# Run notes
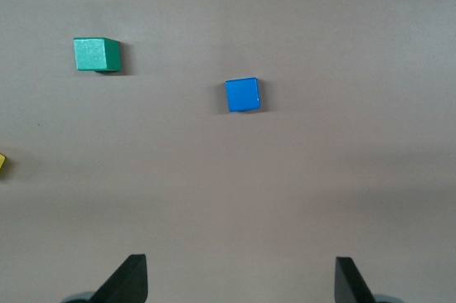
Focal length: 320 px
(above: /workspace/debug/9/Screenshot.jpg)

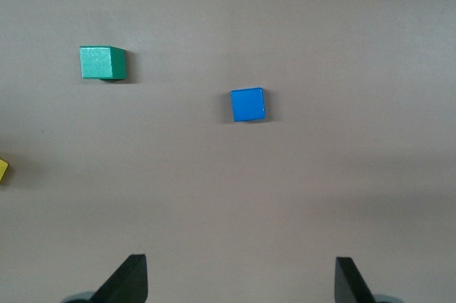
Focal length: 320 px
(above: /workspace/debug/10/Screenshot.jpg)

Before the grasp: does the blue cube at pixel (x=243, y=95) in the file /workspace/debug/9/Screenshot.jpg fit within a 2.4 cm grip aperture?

nope

